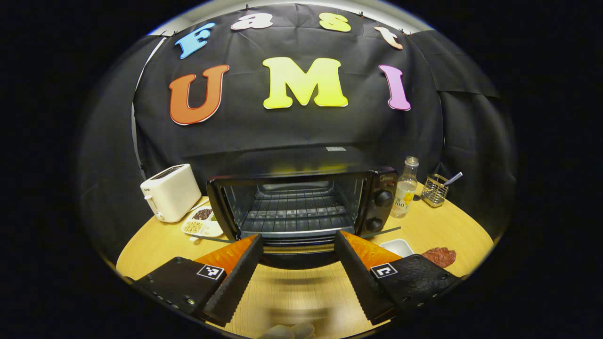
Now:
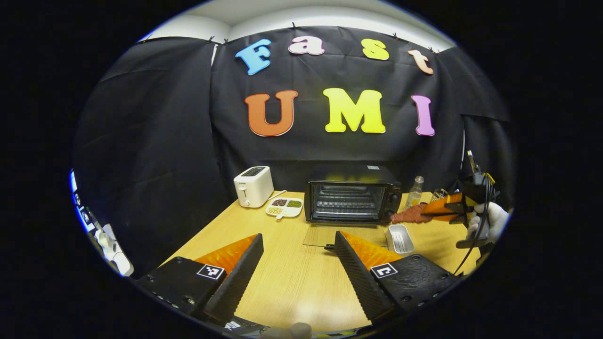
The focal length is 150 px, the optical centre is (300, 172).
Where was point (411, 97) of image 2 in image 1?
[379, 67]
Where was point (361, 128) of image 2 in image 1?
[314, 101]
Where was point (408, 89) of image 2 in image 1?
[374, 60]
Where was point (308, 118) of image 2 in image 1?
[241, 95]
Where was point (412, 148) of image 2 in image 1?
[385, 125]
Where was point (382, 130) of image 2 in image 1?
[344, 102]
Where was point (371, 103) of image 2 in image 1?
[327, 72]
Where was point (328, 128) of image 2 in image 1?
[267, 103]
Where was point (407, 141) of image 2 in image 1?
[377, 116]
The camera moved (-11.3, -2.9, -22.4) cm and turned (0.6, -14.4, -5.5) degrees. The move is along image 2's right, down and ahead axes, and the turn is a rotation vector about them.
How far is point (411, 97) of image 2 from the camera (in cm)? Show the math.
Same point in image 1: (379, 67)
Lens distortion: too large to triangulate
Depth ~ 57.9 cm
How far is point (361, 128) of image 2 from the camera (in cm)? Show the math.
Same point in image 1: (314, 101)
Lens distortion: too large to triangulate
Depth ~ 72.8 cm
